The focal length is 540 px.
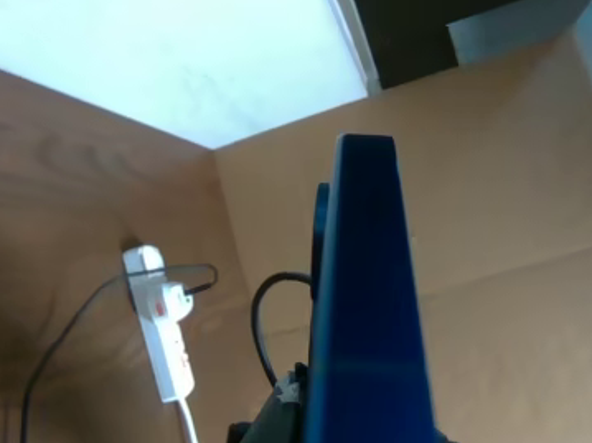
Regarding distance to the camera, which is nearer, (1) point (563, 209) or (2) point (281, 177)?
(1) point (563, 209)

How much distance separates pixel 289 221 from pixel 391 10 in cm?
45.5

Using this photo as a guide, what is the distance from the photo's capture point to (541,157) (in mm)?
978

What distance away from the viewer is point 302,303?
1088 millimetres

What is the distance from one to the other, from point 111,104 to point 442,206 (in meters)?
0.61

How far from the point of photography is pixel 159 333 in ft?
2.34

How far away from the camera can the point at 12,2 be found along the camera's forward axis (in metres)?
0.49

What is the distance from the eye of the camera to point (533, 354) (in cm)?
97.7

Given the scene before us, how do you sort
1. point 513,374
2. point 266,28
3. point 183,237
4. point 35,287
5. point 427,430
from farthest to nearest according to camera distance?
point 513,374, point 183,237, point 266,28, point 35,287, point 427,430

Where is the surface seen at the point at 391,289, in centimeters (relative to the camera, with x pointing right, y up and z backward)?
(1.4, -1.0, -8.0)

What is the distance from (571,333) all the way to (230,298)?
2.121 feet

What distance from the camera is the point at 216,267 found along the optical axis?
1017mm

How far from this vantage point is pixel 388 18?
997mm

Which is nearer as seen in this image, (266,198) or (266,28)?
(266,28)

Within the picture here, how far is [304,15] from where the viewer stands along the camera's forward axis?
2.173ft

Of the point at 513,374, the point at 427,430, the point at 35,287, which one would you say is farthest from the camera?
the point at 513,374

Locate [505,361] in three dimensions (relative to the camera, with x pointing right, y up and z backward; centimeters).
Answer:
(39.9, -26.7, -99.0)

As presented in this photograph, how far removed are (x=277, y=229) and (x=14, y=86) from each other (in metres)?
0.59

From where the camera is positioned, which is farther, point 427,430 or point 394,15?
point 394,15

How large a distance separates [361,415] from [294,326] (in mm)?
1046

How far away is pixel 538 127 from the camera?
981 mm

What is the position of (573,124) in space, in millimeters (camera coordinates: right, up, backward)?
(522, 184, -964)

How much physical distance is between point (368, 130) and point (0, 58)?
661mm
